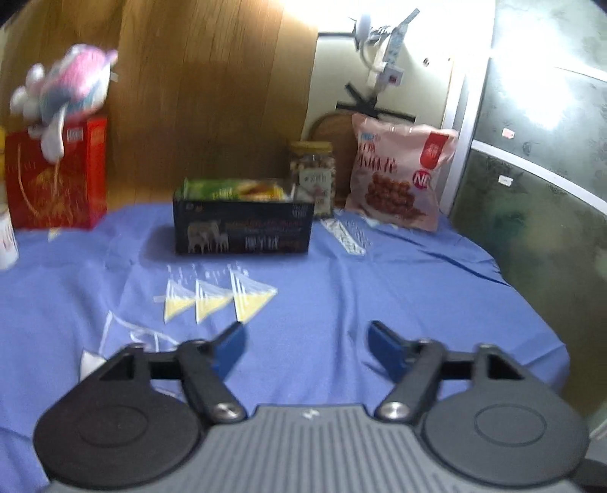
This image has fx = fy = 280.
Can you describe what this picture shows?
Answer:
A two-fingered gripper faces a table with a blue cloth, on which stand a red box or bag, a dark open box, a jar and a pink snack bag, with a plush toy at the upper left.
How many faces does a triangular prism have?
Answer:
Five faces
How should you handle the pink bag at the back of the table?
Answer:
Grip it gently without squeezing hard, so that the packaging doesn't burst and the contents aren't crushed.
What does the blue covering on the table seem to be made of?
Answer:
It seems to be made of fabric, as it has soft folds and creases.
What distance is there between the blue cloth located at (342, 303) and the pink snack bag located at (402, 175)?
Answer:
roughly 34.4 centimeters
How far off is point (307, 132) from whoever took this picture?
Answer:
roughly 57.3 centimeters
Which is further off, the black open box located at (243, 228) or the blue cloth located at (342, 303)?
Answer:
the black open box
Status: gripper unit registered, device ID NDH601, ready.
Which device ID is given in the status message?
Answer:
NDH601
